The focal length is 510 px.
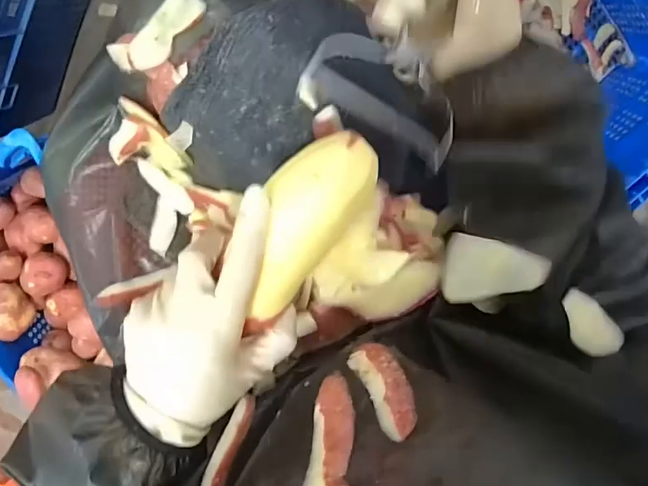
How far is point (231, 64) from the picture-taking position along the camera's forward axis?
12.57 inches

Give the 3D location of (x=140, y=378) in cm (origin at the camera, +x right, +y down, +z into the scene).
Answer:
(-11.0, 8.4, 28.8)

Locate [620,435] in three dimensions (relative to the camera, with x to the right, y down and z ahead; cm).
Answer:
(11.9, 7.9, 16.9)

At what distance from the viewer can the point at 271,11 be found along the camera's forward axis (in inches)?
13.17

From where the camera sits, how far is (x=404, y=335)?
0.338 m

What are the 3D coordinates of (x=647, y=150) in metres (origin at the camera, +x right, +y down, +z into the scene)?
(0.380, -0.098, 0.503)

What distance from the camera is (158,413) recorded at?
28.3 centimetres

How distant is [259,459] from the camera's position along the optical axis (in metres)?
0.267

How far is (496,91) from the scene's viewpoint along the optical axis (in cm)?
26.1

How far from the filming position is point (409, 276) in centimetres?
33.5

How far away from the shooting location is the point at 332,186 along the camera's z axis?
0.905ft

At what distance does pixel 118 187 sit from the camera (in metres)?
0.397
